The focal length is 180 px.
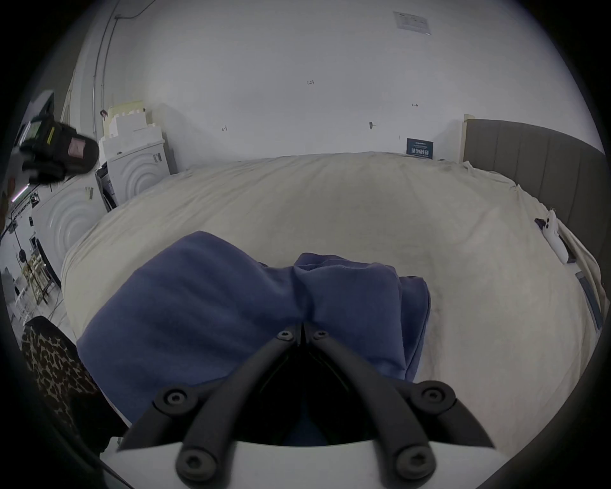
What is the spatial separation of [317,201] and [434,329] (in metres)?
0.265

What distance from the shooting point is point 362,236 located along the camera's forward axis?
22.0cm

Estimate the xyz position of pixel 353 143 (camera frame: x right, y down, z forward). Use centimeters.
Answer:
(28.1, -60.3, 94.8)

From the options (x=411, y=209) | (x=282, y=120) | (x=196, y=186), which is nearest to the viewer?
(x=411, y=209)

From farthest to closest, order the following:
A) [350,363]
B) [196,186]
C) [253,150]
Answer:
[253,150], [196,186], [350,363]

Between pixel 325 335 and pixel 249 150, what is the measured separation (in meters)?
1.301

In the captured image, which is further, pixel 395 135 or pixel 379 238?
pixel 395 135

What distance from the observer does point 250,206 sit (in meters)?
0.325

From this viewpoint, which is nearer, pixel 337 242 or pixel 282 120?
pixel 337 242

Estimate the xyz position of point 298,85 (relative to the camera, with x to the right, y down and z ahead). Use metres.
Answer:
(-0.047, -0.950, 0.801)

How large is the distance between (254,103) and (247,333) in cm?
129.0

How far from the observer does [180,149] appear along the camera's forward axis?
117.8 cm

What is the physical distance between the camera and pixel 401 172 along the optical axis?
1.525 feet

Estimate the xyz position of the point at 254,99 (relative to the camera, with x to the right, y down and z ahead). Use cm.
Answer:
(-33.0, -93.9, 89.1)

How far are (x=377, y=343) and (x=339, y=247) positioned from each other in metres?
0.126

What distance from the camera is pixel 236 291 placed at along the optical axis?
0.129 m

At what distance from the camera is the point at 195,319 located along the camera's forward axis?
0.370ft

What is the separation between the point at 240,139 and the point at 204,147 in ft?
1.176

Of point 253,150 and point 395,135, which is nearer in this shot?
point 395,135

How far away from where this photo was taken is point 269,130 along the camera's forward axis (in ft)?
3.288

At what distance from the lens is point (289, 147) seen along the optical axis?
1.041 m

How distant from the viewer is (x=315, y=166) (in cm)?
57.1

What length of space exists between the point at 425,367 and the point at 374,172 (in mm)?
493
